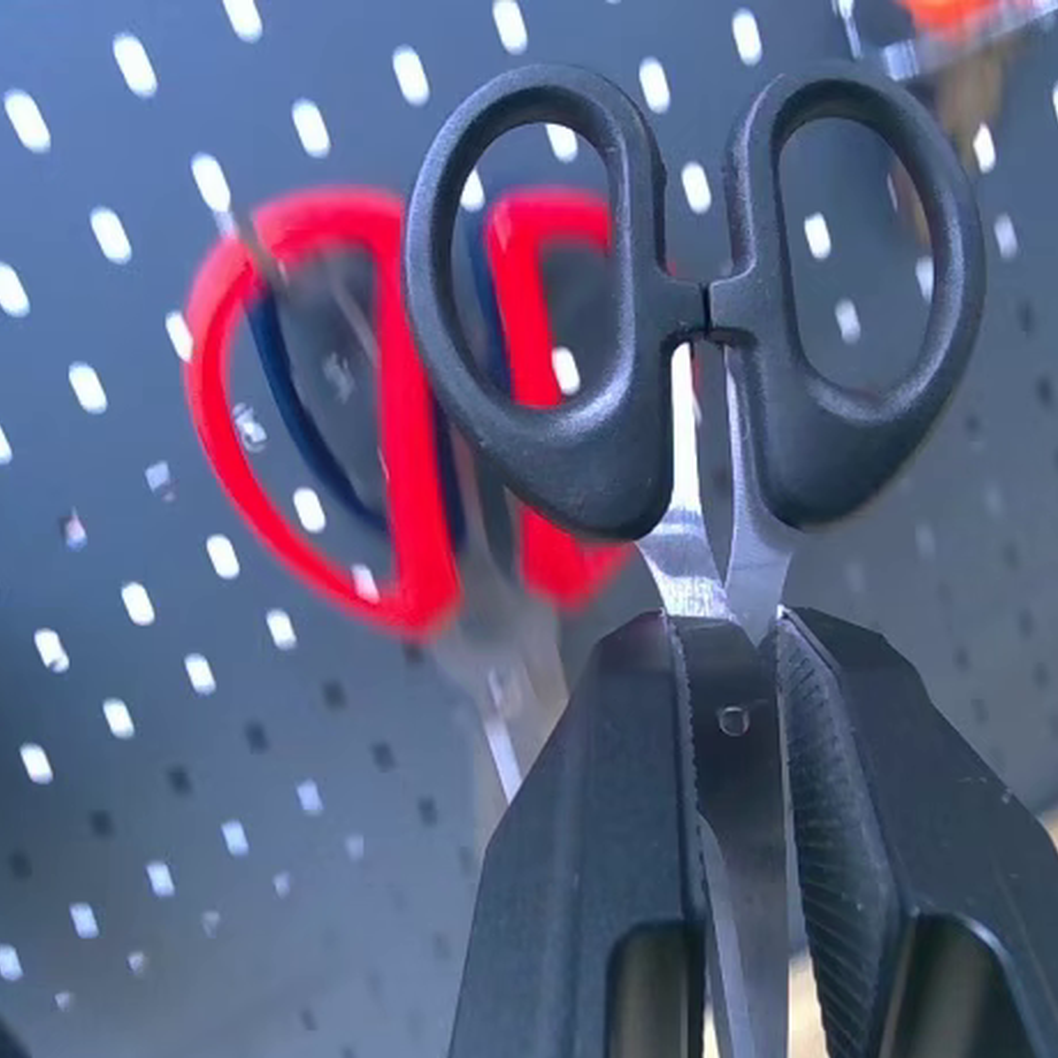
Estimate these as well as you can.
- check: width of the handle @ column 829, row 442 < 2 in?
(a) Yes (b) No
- (a) Yes
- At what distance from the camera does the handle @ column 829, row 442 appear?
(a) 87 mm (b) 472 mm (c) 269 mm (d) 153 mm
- (a) 87 mm
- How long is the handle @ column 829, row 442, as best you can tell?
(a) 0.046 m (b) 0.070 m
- (a) 0.046 m
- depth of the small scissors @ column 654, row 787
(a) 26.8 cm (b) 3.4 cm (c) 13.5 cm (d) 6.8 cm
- (d) 6.8 cm
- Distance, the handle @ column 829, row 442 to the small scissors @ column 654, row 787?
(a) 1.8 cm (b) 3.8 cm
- (b) 3.8 cm
